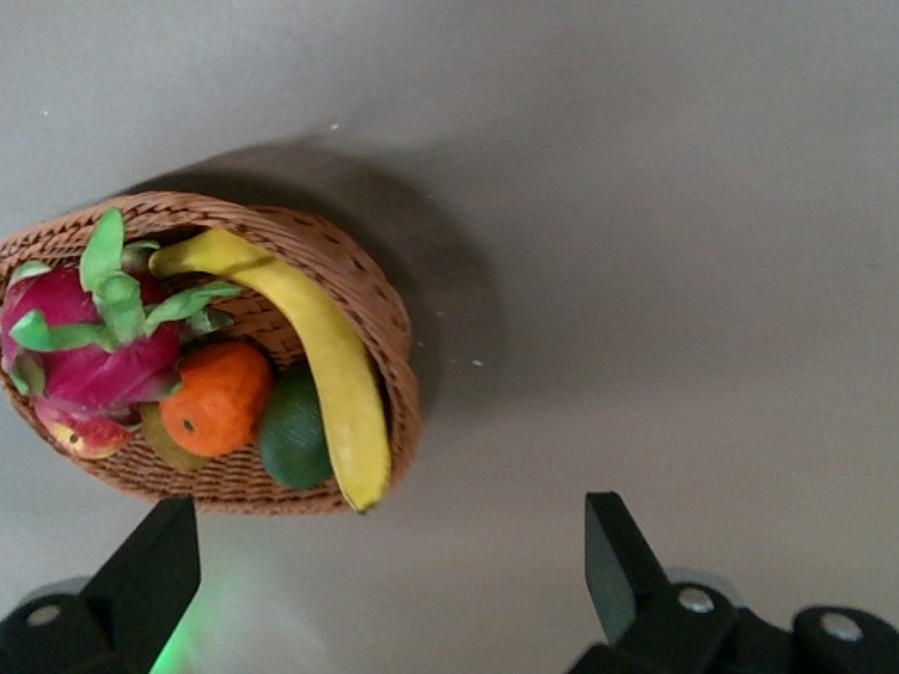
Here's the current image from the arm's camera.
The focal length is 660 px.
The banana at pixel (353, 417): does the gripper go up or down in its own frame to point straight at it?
Down
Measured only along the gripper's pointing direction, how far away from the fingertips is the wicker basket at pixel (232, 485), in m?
0.313 meters
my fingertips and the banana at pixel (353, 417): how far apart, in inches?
8.2 inches
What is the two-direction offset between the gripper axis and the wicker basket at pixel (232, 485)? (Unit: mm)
Left: 137 millimeters, then down: 140 millimeters
